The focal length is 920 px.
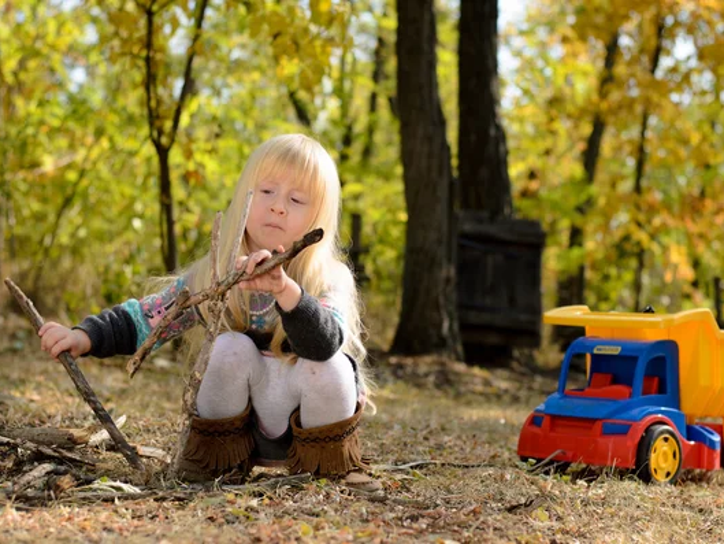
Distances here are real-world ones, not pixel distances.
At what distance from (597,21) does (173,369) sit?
23.7ft

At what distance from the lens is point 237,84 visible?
33.3 feet

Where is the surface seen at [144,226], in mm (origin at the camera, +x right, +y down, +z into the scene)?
(-1933, -401, 8135)

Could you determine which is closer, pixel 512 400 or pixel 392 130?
pixel 512 400

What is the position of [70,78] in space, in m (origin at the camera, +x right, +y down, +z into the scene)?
(-3.05, -2.02, 9.57)

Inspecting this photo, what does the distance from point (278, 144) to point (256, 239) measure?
30 centimetres

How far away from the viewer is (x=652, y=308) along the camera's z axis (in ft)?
12.1

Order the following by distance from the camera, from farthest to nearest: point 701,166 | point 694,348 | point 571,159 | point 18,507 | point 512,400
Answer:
point 571,159
point 701,166
point 512,400
point 694,348
point 18,507

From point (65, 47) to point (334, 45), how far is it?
172 inches

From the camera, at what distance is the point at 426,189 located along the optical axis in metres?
7.53

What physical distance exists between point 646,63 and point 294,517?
40.1ft

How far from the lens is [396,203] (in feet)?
41.6

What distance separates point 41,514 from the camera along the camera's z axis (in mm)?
2119

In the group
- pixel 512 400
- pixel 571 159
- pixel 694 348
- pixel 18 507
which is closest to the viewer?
pixel 18 507

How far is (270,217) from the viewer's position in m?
2.73

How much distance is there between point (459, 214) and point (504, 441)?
14.2ft

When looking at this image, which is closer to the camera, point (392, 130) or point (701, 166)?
point (701, 166)

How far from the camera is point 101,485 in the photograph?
237 centimetres

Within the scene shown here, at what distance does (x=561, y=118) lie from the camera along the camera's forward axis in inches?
558

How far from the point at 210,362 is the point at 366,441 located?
4.07 ft

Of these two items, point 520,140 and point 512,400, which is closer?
point 512,400

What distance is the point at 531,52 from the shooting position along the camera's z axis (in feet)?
49.5

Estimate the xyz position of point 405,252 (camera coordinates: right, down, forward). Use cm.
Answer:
(37, -16, 769)
